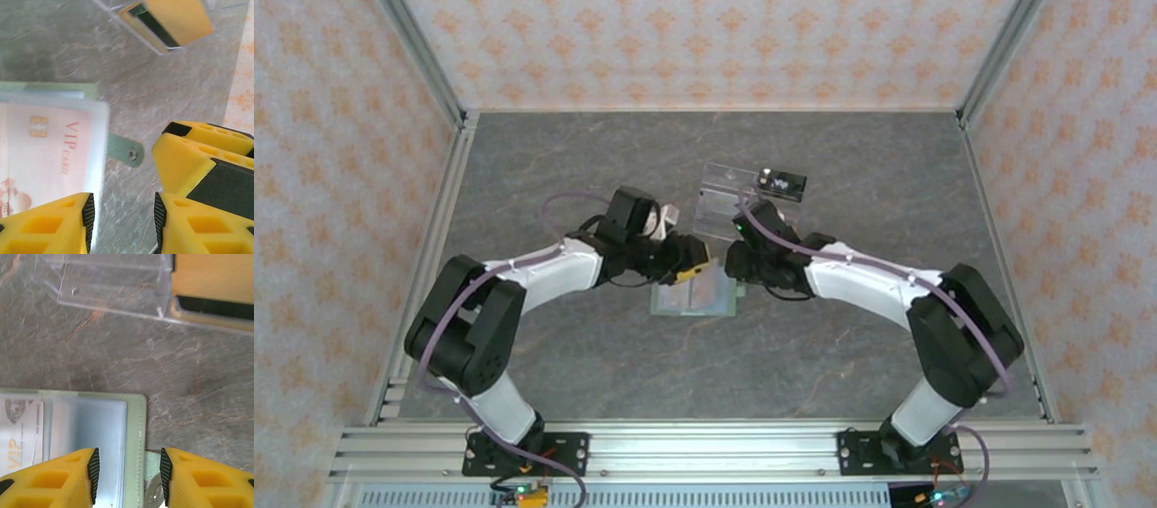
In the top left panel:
- How far left or right of the fingertips is the pink VIP card seen at (40, 159)?
- left by 51mm
- What's the forward offset of the pink VIP card seen at (40, 159) from the fingertips along the tool axis?
- 40mm
